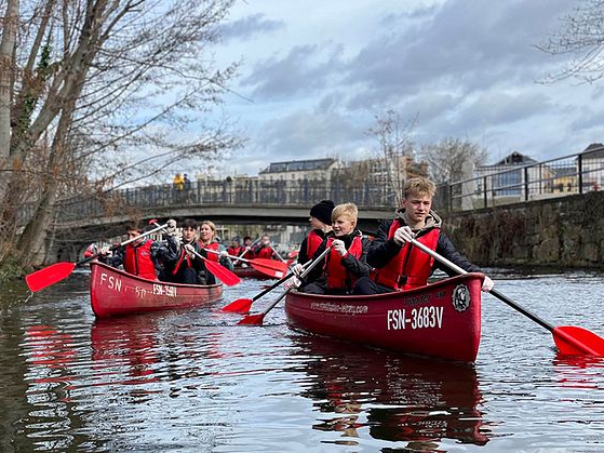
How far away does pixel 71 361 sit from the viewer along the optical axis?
8042mm

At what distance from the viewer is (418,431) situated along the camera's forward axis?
4.92 meters

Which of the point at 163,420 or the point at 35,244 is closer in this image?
the point at 163,420

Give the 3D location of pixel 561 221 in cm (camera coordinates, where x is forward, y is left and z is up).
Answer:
(2395, -684, 14)

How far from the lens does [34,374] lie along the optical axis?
7.27 metres

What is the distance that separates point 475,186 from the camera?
109 ft

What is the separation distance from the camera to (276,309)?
45.3 ft

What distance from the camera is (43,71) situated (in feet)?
65.9

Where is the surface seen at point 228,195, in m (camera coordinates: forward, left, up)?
(43.49, 3.49, 1.49)

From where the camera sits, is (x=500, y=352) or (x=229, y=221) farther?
(x=229, y=221)

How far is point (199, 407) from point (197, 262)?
954 centimetres

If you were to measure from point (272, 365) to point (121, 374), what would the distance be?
123cm

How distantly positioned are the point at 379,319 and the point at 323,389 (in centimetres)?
179

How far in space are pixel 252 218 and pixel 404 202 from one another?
37.9m

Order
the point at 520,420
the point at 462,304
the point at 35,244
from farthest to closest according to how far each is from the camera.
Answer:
the point at 35,244 > the point at 462,304 > the point at 520,420

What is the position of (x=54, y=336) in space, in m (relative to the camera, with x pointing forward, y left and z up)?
(10.27, 2.77, -1.23)

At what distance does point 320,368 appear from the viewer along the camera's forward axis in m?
7.40

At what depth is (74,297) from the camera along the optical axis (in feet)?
58.7

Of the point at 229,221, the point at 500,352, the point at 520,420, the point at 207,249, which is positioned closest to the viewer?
the point at 520,420

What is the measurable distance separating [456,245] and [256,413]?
26.6 m

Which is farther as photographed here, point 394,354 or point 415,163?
point 415,163

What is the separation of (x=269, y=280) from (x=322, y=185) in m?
19.5

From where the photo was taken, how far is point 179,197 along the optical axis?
40.6 metres
